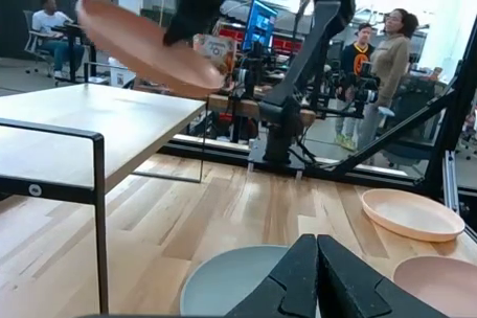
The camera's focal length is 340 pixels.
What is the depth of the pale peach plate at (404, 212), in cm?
61.5
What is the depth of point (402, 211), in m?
0.678
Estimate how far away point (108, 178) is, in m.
0.251
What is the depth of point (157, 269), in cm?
39.1
